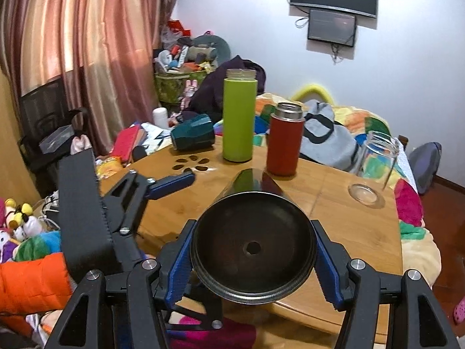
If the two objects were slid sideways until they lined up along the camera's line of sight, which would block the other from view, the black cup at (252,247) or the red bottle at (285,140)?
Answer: the black cup
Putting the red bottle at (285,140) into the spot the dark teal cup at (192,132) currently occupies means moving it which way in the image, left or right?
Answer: left
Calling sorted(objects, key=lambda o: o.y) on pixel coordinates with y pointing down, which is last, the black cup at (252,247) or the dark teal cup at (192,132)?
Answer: the black cup
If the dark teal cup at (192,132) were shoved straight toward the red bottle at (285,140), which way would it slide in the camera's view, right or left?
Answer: right
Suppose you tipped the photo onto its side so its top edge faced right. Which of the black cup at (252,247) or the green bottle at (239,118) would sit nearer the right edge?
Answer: the green bottle
